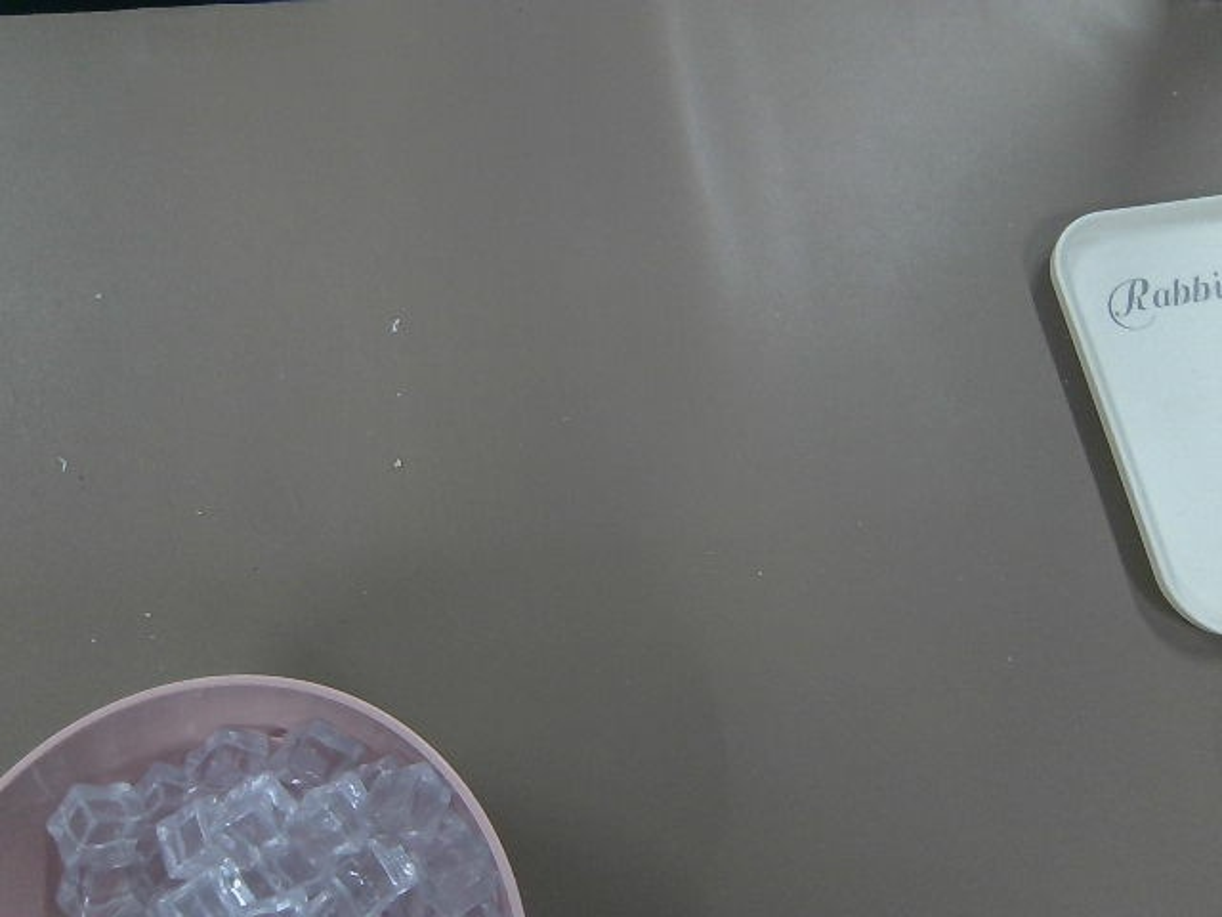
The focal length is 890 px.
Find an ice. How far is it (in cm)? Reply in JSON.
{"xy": [96, 822], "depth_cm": 31.5}
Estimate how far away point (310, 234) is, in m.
0.451
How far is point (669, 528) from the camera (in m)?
0.415
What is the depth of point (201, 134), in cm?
46.6
